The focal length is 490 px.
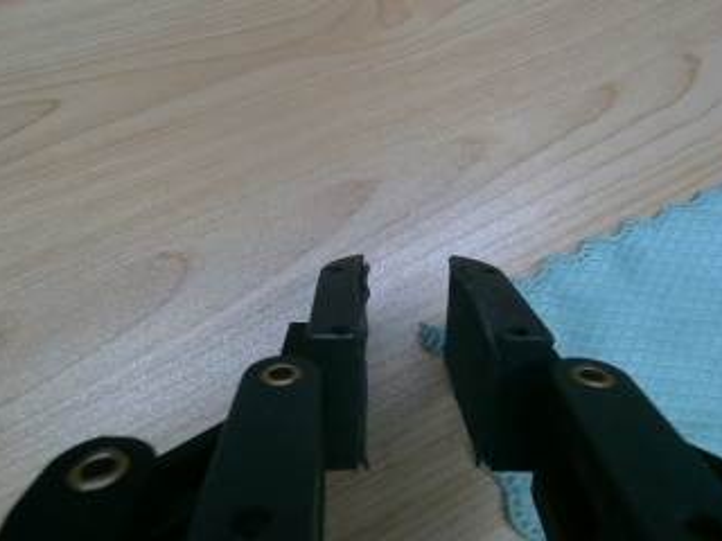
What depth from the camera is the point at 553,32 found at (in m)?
0.16

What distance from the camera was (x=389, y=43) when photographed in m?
0.15

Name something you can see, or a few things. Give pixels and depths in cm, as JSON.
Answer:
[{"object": "cloth", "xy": [671, 294], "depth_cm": 12.1}]

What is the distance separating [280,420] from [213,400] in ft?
0.17

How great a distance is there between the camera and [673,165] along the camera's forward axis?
138 millimetres

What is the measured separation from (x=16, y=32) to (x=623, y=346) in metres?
0.19

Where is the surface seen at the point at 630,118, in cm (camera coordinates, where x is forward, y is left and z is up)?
(14.5, -8.0, 4.5)

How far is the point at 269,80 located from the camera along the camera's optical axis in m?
0.14

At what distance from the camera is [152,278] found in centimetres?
11.7

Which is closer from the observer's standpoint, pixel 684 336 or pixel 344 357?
pixel 344 357

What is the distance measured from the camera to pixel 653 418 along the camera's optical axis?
0.198ft

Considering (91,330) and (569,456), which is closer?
(569,456)

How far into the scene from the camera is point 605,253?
0.410 feet

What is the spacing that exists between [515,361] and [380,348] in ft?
0.15

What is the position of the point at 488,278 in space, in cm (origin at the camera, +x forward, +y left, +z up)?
(8.7, -2.2, -0.1)

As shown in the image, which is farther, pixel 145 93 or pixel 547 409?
pixel 145 93

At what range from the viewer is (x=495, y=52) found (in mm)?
154

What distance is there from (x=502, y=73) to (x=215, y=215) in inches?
3.80
